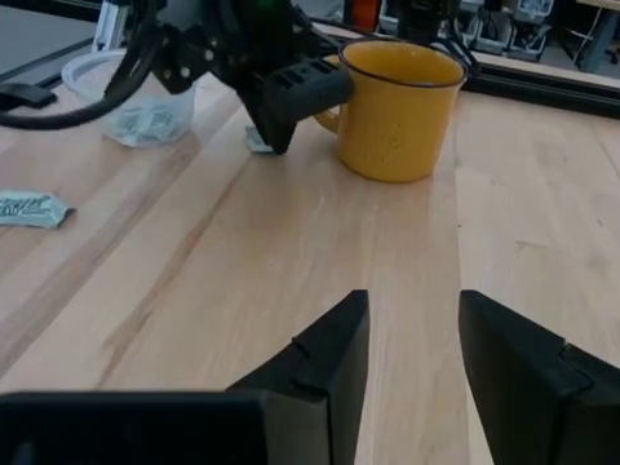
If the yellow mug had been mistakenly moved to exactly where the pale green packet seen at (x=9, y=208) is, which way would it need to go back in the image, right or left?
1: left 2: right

2: right

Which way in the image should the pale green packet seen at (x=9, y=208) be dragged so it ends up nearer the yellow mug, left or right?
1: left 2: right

2: right

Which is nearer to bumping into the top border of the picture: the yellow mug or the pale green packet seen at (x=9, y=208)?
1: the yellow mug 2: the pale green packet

1: the yellow mug

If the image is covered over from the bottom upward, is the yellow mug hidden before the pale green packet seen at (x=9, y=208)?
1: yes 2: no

2: no

